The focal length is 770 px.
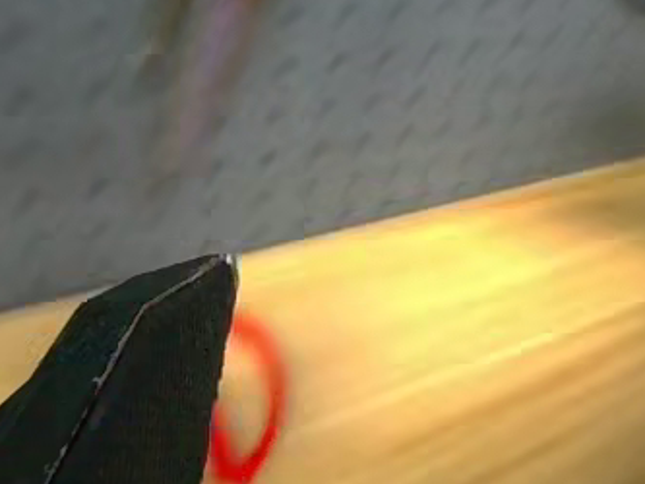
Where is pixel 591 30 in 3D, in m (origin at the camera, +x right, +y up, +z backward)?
(0.151, 0.120, -0.408)

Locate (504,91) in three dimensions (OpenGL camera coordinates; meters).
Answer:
(0.102, 0.085, -0.418)

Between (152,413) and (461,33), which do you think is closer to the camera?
(152,413)

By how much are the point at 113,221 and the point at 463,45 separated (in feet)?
0.619

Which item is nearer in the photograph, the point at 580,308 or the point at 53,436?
the point at 53,436

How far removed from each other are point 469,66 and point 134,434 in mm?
346

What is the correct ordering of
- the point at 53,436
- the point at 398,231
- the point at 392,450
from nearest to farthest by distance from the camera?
1. the point at 53,436
2. the point at 392,450
3. the point at 398,231

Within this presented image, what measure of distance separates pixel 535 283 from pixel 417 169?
0.312ft

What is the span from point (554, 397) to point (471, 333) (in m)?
0.051

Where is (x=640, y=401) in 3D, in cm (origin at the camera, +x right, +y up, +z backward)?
(15.7, -8.0, -36.2)

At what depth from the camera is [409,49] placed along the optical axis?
36.2 centimetres

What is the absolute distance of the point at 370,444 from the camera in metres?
0.329

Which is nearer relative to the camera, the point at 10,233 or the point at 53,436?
the point at 53,436

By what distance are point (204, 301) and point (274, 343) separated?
25.9 cm

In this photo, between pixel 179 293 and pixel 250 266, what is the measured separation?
278 mm

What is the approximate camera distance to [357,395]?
34.4cm

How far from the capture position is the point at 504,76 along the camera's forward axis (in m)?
0.408

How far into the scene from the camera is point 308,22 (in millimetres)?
320

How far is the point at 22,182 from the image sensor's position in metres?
0.322

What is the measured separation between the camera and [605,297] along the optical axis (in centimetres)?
40.1

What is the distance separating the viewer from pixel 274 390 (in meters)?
0.339

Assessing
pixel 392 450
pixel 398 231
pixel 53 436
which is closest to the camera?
pixel 53 436

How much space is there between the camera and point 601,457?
339 mm
